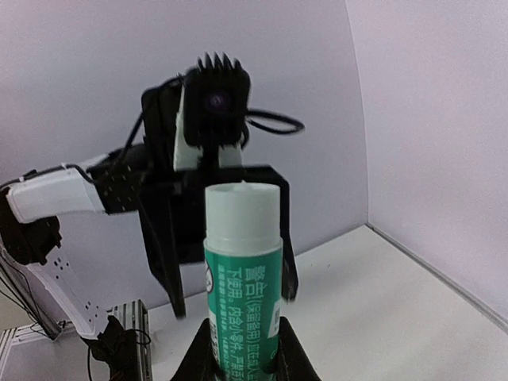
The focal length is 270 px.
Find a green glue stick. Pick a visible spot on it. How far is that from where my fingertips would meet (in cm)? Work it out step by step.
Where the fingertips would meet: at (246, 330), depth ≈ 9.3 cm
Green glue stick: at (242, 242), depth ≈ 6.1 cm
Ahead = object depth - fingertip depth = 6.1 - 9.3 = -3.2 cm
Right of the fingertips ≈ -0.1 cm
Down from the fingertips ≈ -4.0 cm
Straight-line distance = sqrt(ahead^2 + right^2 + down^2) = sqrt((-3.2)^2 + (-0.1)^2 + (-4.0)^2) = 5.1 cm
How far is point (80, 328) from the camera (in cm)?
41.0
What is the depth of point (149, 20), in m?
0.467
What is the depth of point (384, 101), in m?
0.613
